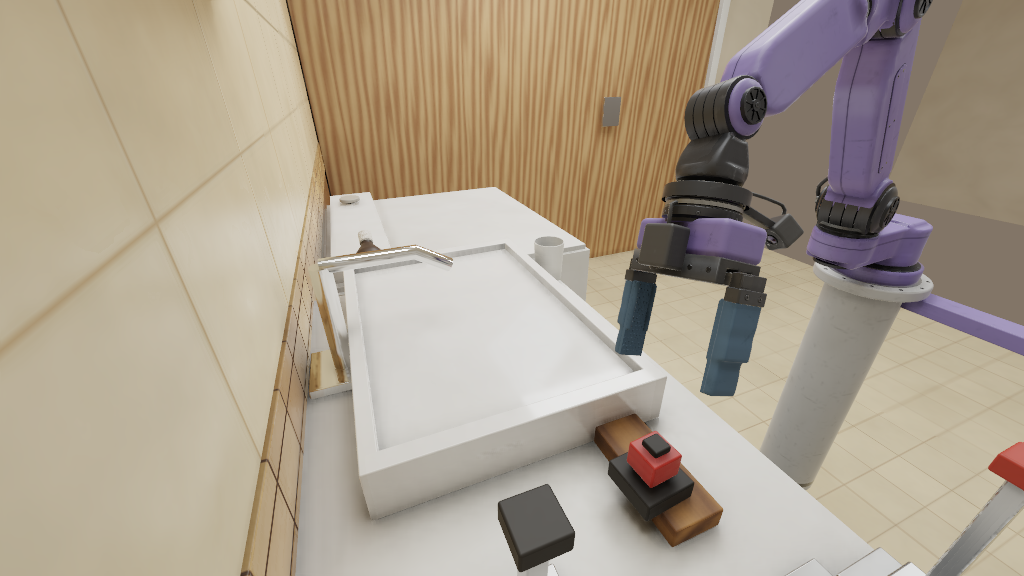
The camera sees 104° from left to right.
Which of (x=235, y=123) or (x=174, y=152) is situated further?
(x=235, y=123)

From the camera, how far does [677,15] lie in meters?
2.650

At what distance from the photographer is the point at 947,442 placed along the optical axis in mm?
1583

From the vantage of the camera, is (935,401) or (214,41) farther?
(935,401)

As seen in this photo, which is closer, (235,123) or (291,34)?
(235,123)

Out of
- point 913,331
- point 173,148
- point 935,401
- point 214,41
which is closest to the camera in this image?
point 173,148

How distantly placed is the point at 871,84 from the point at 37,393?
0.706m

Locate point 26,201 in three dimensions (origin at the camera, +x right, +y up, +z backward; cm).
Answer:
(-19.1, 3.4, -15.8)

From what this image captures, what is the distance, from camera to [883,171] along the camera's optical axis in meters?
0.550

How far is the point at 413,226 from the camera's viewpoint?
4.410 feet

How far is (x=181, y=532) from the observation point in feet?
0.710

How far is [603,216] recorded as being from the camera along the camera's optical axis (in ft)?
10.223

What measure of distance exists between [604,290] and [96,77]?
8.783ft

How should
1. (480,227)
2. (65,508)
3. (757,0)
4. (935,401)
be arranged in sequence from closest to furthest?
(65,508) < (480,227) < (935,401) < (757,0)

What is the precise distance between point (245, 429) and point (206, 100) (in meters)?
0.331

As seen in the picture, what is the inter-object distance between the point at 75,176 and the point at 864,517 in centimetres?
195.1

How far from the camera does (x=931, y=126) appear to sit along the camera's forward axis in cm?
422.3

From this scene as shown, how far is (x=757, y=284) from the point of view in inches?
11.81

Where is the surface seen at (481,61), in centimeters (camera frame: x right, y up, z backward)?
(-17.7, 131.1, -232.1)

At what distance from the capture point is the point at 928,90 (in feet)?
13.754

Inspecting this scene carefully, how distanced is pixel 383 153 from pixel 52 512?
242.5 centimetres

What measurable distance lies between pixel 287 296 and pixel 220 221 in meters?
0.253

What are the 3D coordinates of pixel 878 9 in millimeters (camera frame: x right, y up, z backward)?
(345, 262, -378)
